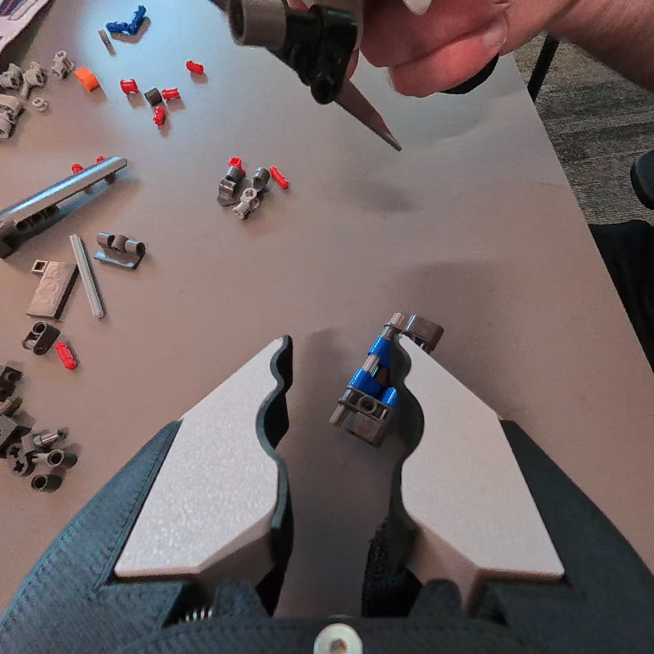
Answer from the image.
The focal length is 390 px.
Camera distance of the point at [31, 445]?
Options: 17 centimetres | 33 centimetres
17 centimetres
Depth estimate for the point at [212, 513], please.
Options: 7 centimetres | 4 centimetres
7 centimetres
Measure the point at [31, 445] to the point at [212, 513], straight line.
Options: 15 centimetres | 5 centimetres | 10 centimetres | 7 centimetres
15 centimetres
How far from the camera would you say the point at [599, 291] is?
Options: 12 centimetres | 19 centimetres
19 centimetres
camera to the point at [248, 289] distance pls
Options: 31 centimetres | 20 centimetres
20 centimetres
